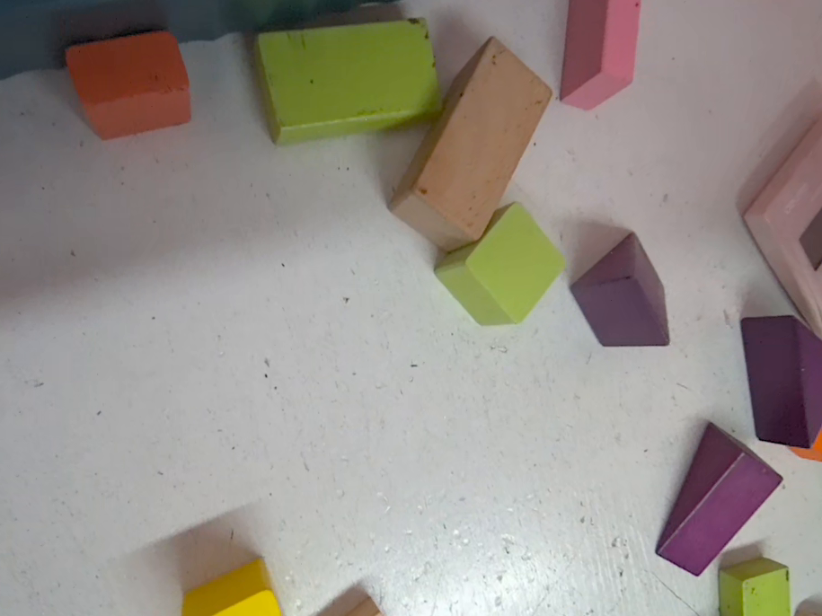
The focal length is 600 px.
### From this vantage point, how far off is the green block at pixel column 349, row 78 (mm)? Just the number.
200

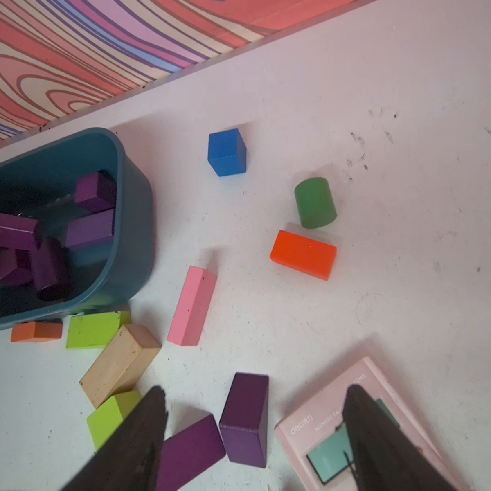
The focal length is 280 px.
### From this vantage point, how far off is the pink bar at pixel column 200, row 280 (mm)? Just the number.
233

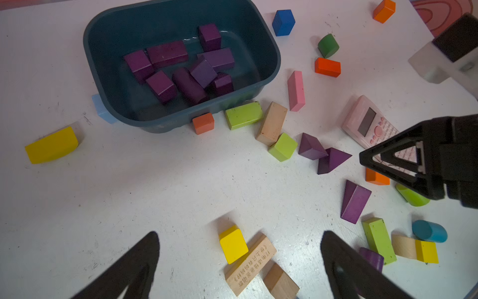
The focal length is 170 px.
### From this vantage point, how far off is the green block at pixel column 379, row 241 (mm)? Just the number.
263

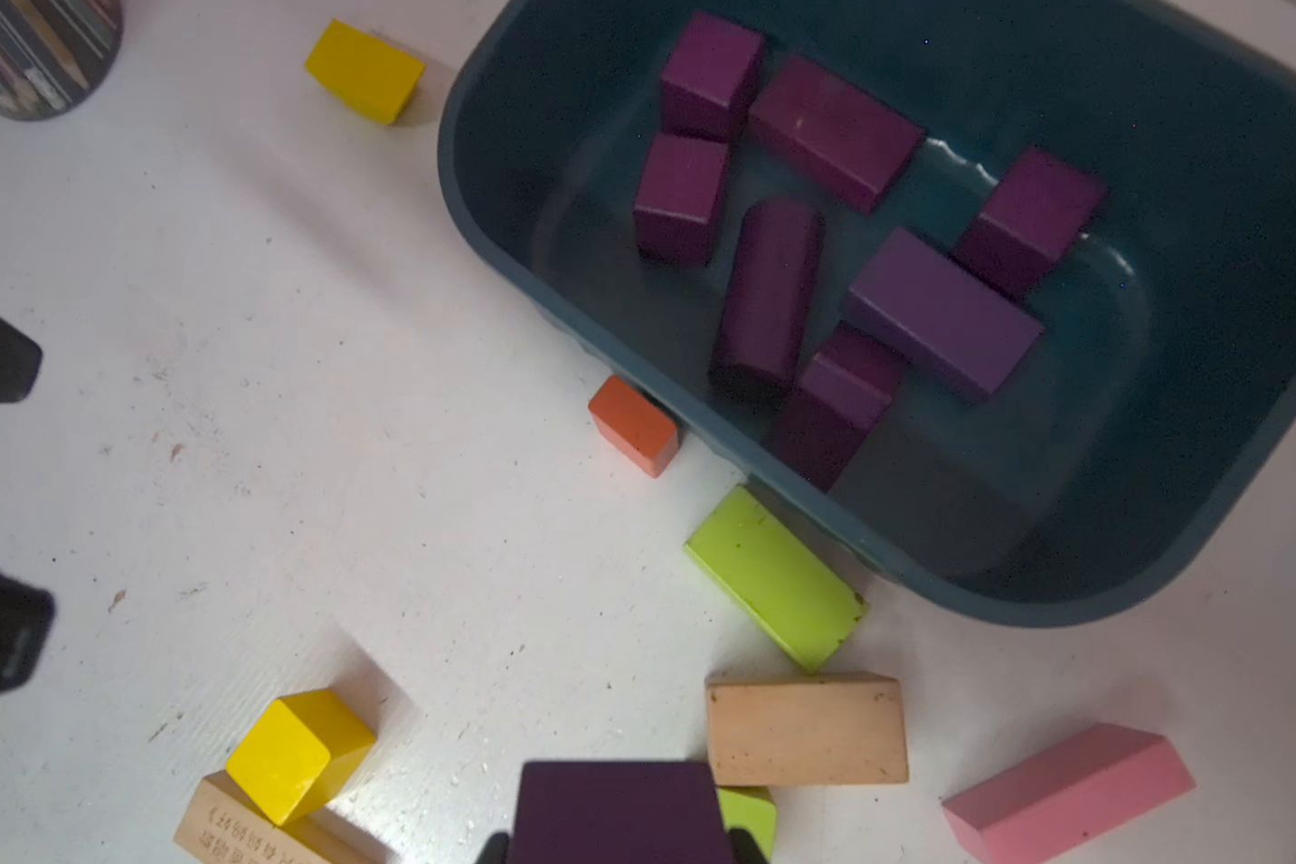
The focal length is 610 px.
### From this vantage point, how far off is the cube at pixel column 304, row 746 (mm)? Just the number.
207

